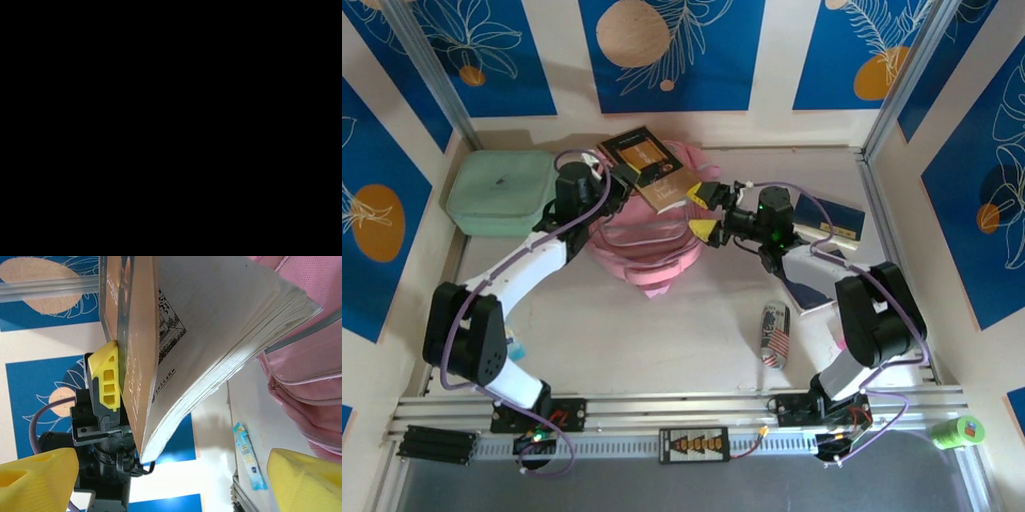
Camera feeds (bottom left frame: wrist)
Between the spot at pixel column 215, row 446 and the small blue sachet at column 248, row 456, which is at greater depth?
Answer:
the spot at pixel column 215, row 446
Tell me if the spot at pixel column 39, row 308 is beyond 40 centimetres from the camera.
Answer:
yes
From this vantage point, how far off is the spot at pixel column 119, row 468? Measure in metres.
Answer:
0.26 metres
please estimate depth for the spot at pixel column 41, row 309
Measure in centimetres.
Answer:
71 centimetres
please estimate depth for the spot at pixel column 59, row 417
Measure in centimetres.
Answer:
72 centimetres
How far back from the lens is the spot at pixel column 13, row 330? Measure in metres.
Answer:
0.71 metres
